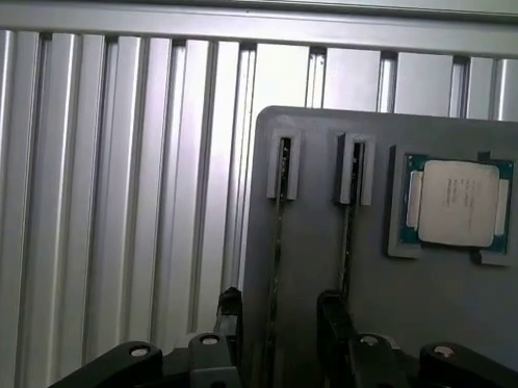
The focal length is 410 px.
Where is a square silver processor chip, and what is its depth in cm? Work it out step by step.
Position in the image: (460, 190)
Opposite edges: (455, 244), (462, 161)
Apparent size = sqrt((462 - 455)^2 + (244 - 161)^2) = 83 px
Real size: about 4.2 cm
Distance from the camera = focal length * real size / apparent size = 410 * 4.2 / 83 = 20.7 cm
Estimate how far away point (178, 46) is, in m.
0.24
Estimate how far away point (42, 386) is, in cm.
24.0
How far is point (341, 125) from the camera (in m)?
0.22
